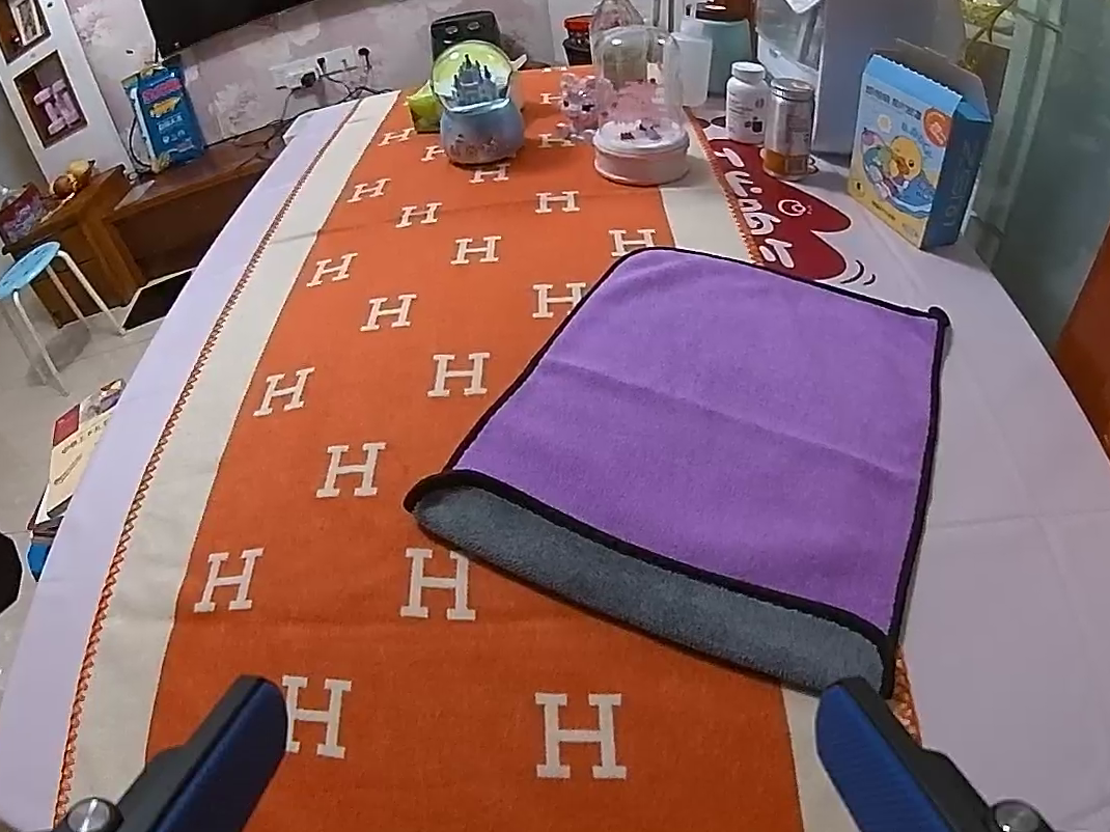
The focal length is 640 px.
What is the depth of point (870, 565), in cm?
33.9
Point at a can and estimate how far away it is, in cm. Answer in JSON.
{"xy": [787, 140], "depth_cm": 58.4}
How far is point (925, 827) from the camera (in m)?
0.069
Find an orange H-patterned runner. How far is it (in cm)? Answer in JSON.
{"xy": [510, 786], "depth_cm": 29.7}
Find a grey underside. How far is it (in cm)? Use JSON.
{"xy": [805, 650], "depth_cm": 30.5}
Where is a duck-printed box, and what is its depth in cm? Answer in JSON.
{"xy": [925, 126], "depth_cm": 44.3}
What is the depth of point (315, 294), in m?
0.568
